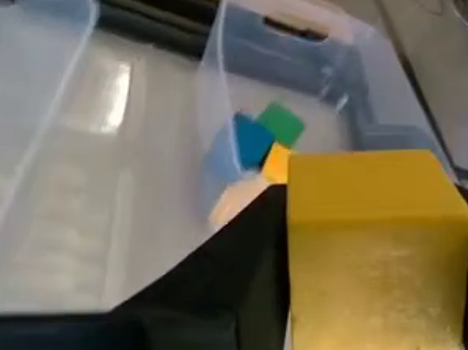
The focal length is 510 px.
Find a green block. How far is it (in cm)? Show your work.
Position in the image: (278, 120)
Edges: (264, 110), (298, 137)
Apparent size = sqrt((298 - 264)^2 + (137 - 110)^2) = 43 px
Real size ≈ 3.0 cm
Distance from the camera = focal length * real size / apparent size = 510 * 3.0 / 43 = 35.6 cm
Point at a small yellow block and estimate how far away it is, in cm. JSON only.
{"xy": [275, 167], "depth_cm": 30.9}
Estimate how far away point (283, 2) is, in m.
0.378
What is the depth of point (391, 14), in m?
2.922
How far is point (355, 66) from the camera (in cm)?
42.1
